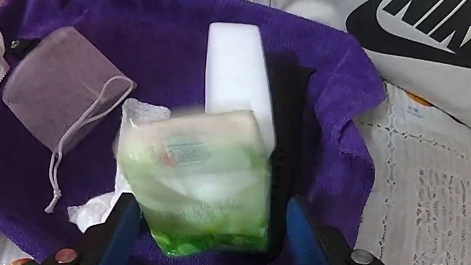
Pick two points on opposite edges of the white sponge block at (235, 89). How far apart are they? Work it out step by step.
Actual span ≈ 3.3 cm
Edges: (205, 93), (269, 86)
Span in pixels = √((269 − 205)² + (93 − 86)²) = 64 px
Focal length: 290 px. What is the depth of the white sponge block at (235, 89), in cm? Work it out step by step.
Depth = focal length × actual span ÷ span in pixels = 290 × 3.3 ÷ 64 = 15.0 cm
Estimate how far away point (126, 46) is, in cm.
22.7
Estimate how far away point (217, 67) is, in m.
0.149
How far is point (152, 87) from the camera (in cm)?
20.6
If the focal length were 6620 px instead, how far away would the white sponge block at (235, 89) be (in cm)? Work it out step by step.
Depth = focal length × actual span ÷ span in pixels = 6620 × 3.3 ÷ 64 = 341.3 cm
